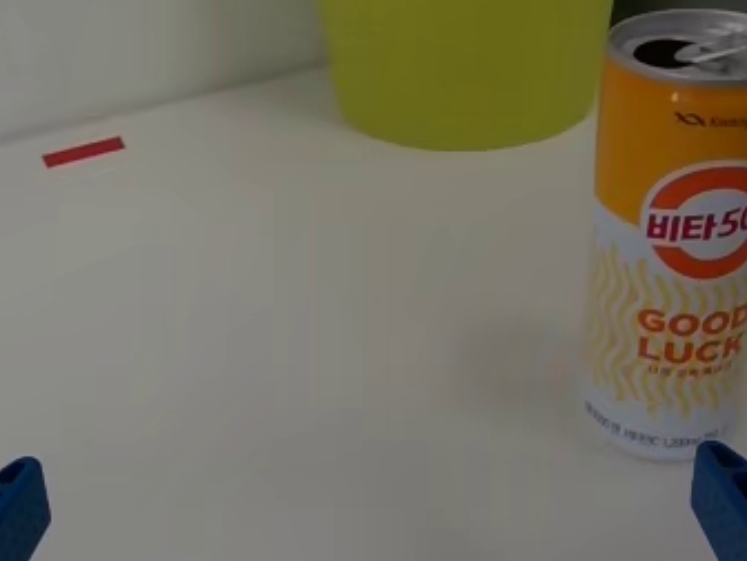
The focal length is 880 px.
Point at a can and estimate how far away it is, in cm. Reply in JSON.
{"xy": [696, 141], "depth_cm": 21.8}
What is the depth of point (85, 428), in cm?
31.0
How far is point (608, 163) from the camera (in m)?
0.241
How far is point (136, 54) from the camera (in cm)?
53.7
